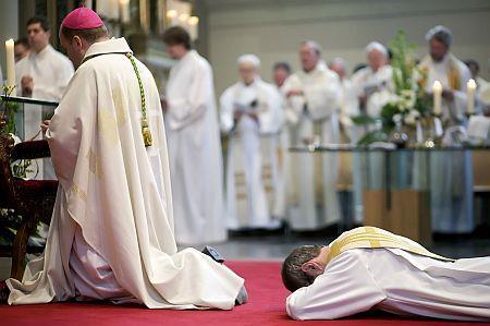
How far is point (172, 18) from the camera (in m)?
11.562
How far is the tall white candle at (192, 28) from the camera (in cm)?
1149.2
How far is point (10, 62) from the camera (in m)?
6.375
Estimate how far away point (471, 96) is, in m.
9.125
